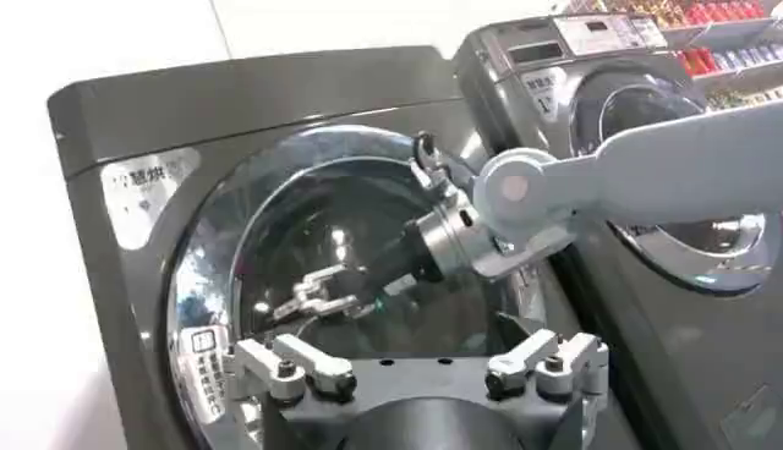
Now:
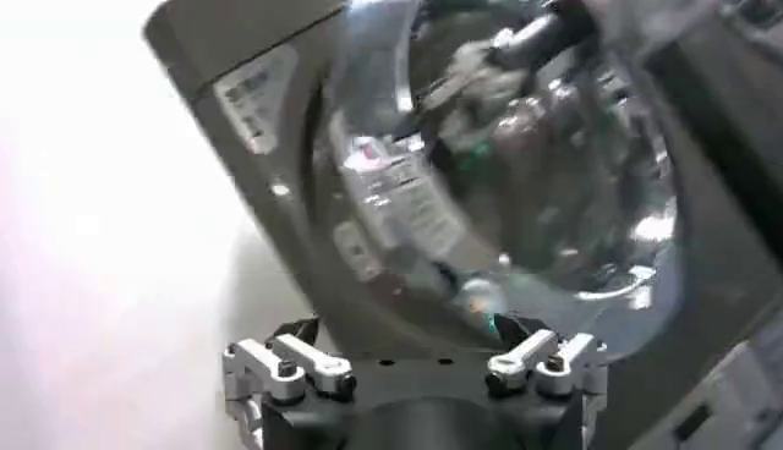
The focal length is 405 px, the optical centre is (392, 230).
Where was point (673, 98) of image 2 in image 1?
[560, 277]
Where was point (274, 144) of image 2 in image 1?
[144, 244]
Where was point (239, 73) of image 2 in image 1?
[132, 163]
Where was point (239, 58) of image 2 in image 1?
[138, 149]
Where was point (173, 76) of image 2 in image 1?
[61, 148]
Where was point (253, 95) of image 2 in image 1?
[139, 188]
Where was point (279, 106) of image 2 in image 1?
[163, 205]
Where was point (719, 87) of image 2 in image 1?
[599, 276]
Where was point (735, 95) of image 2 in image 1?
[612, 287]
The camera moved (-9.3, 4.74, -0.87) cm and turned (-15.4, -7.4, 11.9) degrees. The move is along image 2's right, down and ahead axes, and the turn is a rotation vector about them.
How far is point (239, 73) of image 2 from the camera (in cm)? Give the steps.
Same point in image 1: (132, 163)
Lens distortion: small
With the camera's turn undone = (132, 163) rotated by (15.4, 7.4, -11.9) degrees = (168, 105)
Shift in x = 168 - 239 = -71 px
Pixels from centre = 168 - 392 = -224 px
Depth = (focal length * move right - pixels from centre * move ahead) / shift = (405 * (-9.3) - (-224) * (-0.87)) / (-71) = (-3766.5 - 194.88) / (-71) = -3961.38 / (-71) = 55.8 cm
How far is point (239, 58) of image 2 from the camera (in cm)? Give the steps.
Same point in image 1: (138, 149)
Lens distortion: small
With the camera's turn undone = (138, 149) rotated by (15.4, 7.4, -11.9) degrees = (168, 89)
Shift in x = 168 - 239 = -71 px
Pixels from centre = 168 - 392 = -224 px
Depth = (focal length * move right - pixels from centre * move ahead) / shift = (405 * (-9.3) - (-224) * (-0.87)) / (-71) = (-3766.5 - 194.88) / (-71) = -3961.38 / (-71) = 55.8 cm
